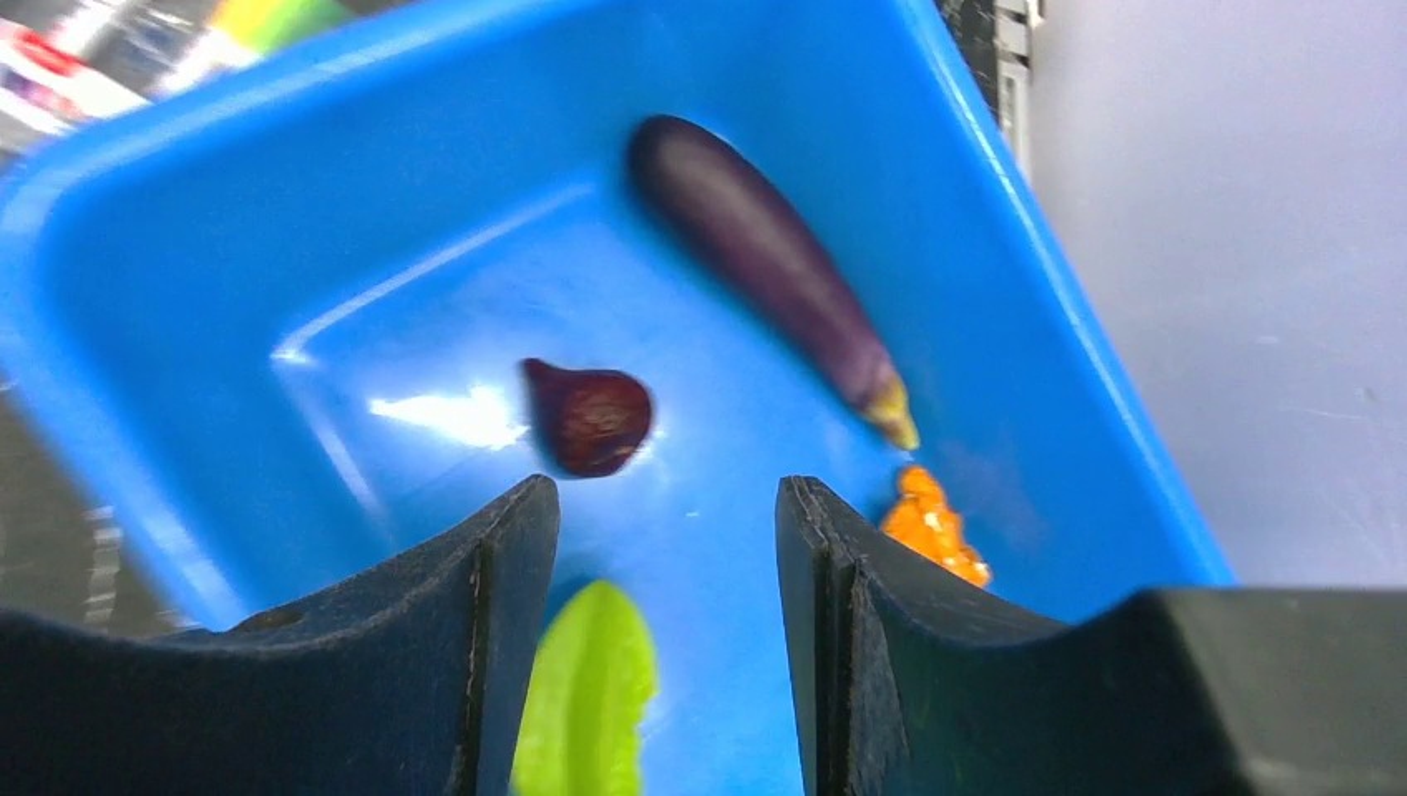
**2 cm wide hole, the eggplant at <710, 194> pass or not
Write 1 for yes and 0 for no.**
0

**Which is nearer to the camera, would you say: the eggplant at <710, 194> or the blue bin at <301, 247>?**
The blue bin.

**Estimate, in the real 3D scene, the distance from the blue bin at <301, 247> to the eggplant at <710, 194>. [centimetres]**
About 16.2 cm.

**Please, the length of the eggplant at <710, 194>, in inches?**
About 7.1 in.

